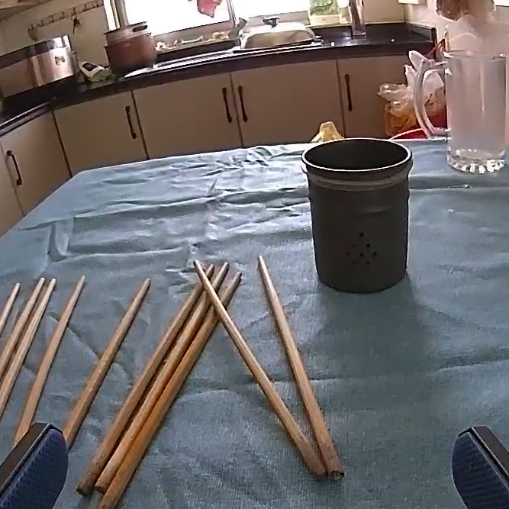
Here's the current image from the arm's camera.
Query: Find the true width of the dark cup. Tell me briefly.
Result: Looks like 71 mm.
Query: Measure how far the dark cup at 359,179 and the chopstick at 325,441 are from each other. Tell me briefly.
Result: About 171 mm.
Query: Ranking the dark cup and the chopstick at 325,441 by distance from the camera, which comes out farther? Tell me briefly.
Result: It's the dark cup.
